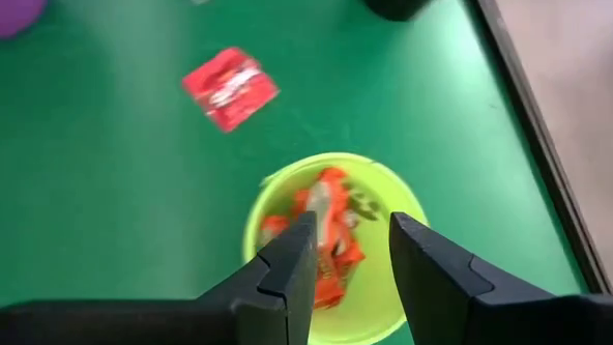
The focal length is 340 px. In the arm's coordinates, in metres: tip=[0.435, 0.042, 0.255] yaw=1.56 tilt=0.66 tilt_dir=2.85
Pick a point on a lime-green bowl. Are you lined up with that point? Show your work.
Lime-green bowl: pixel (350, 325)
Where the gripper would land, going straight down: (286, 258)
Error right in the picture ≈ 0.046 m
Error up in the picture ≈ -0.056 m
Picture right, in the arm's axes = (cos(yaw), sin(yaw)) = (cos(1.56), sin(1.56)) = (0.011, 1.000)
Picture up, in the arm's axes = (-sin(yaw), cos(yaw)) = (-1.000, 0.011)
Move = error right × picture right + error up × picture up = 0.046 × (0.011, 1.000) + (-0.056) × (-1.000, 0.011) = (0.057, 0.045) m
Goal = tip + move = (0.435, 0.042) + (0.057, 0.045) = (0.492, 0.087) m
Distance to move = √(0.057² + 0.045²) = 0.073 m
Lined up (within 0.02 m)? 0.073 ≥ 0.02, so no
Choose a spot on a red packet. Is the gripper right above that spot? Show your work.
Red packet: pixel (231, 88)
Where the gripper would land, going straight down: (286, 258)
Error right in the picture ≈ -0.070 m
Error up in the picture ≈ 0.180 m
Picture right, in the arm's axes = (cos(yaw), sin(yaw)) = (cos(1.56), sin(1.56)) = (0.011, 1.000)
Picture up, in the arm's axes = (-sin(yaw), cos(yaw)) = (-1.000, 0.011)
Move = error right × picture right + error up × picture up = -0.070 × (0.011, 1.000) + 0.180 × (-1.000, 0.011) = (-0.181, -0.068) m
Goal = tip + move = (0.435, 0.042) + (-0.181, -0.068) = (0.254, -0.026) m
Distance to move = √((-0.181)² + (-0.068)²) = 0.193 m
Lined up (within 0.02 m)? 0.193 ≥ 0.02, so no
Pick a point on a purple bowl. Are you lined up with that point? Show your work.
Purple bowl: pixel (19, 17)
Where the gripper would land, going straight down: (286, 258)
Error right in the picture ≈ -0.265 m
Error up in the picture ≈ 0.215 m
Picture right, in the arm's axes = (cos(yaw), sin(yaw)) = (cos(1.56), sin(1.56)) = (0.011, 1.000)
Picture up, in the arm's axes = (-sin(yaw), cos(yaw)) = (-1.000, 0.011)
Move = error right × picture right + error up × picture up = -0.265 × (0.011, 1.000) + 0.215 × (-1.000, 0.011) = (-0.218, -0.263) m
Goal = tip + move = (0.435, 0.042) + (-0.218, -0.263) = (0.217, -0.221) m
Distance to move = √((-0.218)² + (-0.263)²) = 0.342 m
Lined up (within 0.02 m)? 0.342 ≥ 0.02, so no
